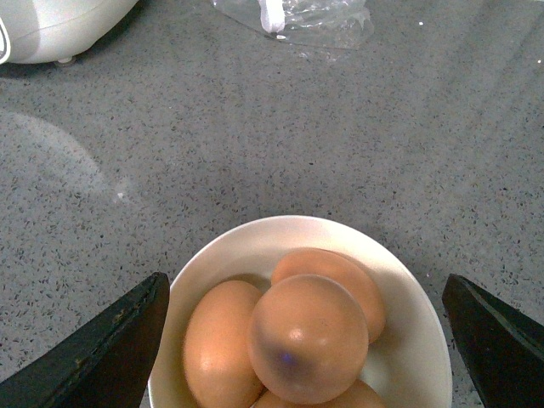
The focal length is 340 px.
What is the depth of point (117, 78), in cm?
29.3
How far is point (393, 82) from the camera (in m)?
0.302
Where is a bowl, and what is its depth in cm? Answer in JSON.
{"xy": [406, 369], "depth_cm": 14.7}
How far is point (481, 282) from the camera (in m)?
0.200
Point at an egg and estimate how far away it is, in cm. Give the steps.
Location: (308, 331)
Endpoints: (248, 339), (367, 339)
Size in pixels = 367 - 248 = 119 px
True size: about 3.9 cm
Depth = focal length * true size / size in pixels = 340 * 3.9 / 119 = 11.1 cm
